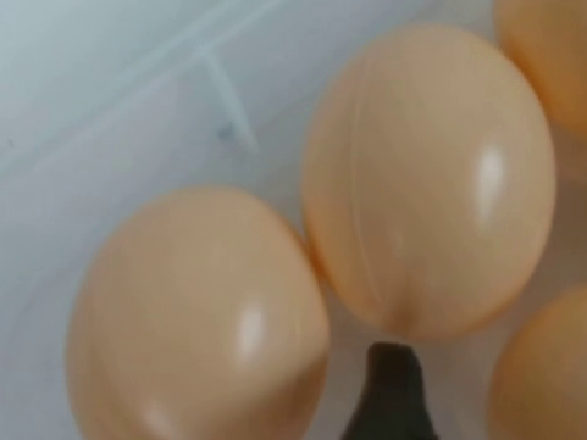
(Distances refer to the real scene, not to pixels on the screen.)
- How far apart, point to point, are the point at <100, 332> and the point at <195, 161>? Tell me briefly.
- Close to 7.1 cm.
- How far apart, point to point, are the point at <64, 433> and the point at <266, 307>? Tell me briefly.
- Close to 8.4 cm.
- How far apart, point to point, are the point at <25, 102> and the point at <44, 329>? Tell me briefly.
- Close to 5.4 cm.
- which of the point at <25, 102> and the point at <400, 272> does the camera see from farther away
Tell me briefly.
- The point at <25, 102>, I'd say.
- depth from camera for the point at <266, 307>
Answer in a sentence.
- Its depth is about 10.3 cm.
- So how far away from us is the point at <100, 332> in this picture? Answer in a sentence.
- That's 10.3 cm.
